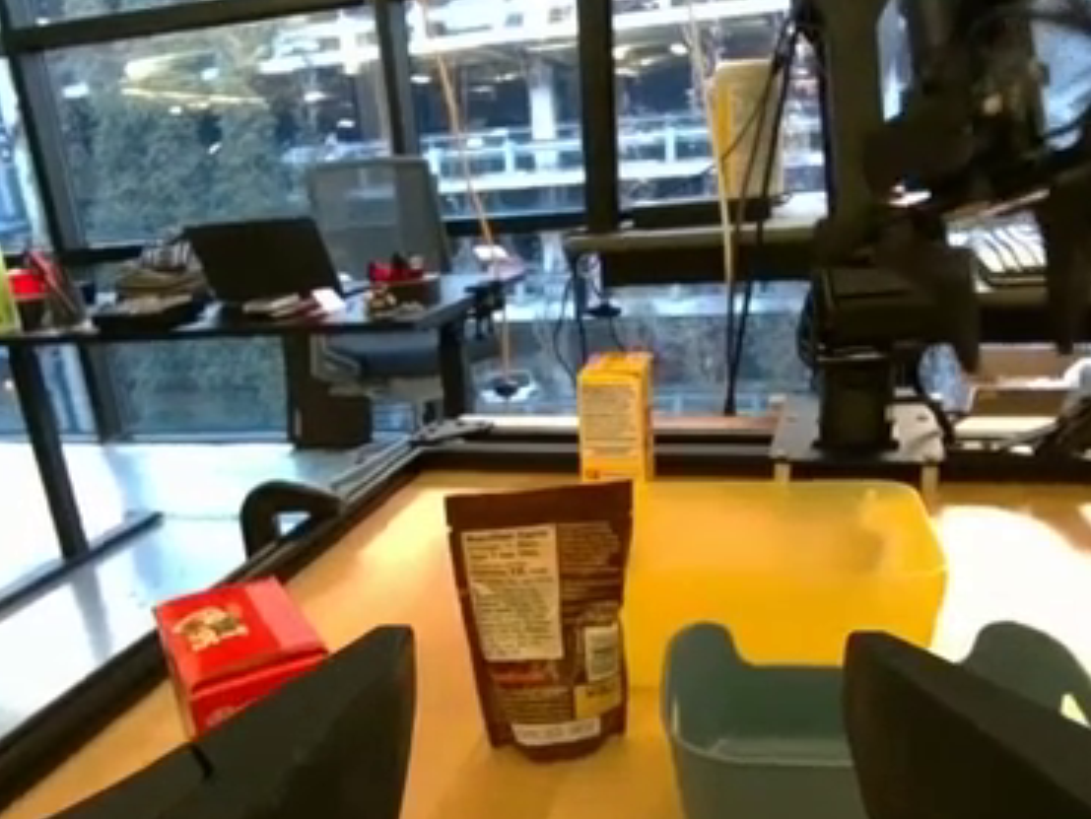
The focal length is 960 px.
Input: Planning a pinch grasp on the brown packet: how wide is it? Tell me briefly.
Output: Probably around 6.7 cm.
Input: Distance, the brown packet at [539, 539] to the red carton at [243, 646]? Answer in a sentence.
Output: I'd say 14.7 cm.
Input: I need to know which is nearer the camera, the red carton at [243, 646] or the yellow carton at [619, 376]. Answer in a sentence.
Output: The red carton is nearer the lens.
